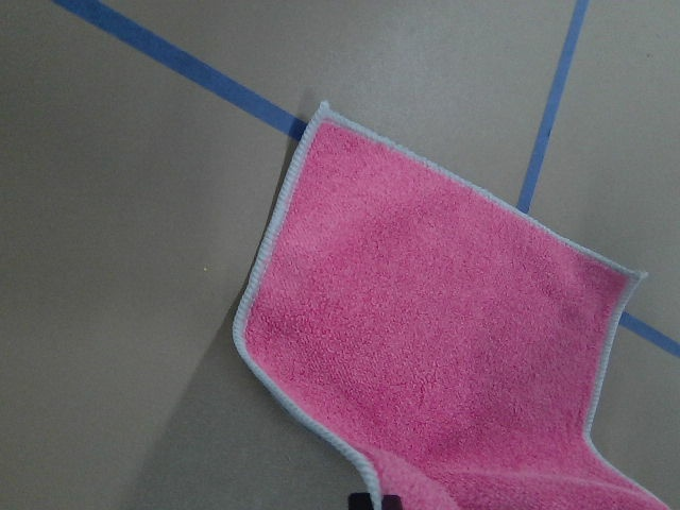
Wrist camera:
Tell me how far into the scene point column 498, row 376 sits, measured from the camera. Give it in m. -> 0.289 metres
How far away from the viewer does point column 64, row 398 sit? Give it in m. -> 0.197 metres
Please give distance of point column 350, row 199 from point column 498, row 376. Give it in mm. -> 139 millimetres
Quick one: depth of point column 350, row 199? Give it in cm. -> 24.6 centimetres
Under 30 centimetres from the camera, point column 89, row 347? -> yes
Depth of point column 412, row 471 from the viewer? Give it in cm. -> 16.9 centimetres
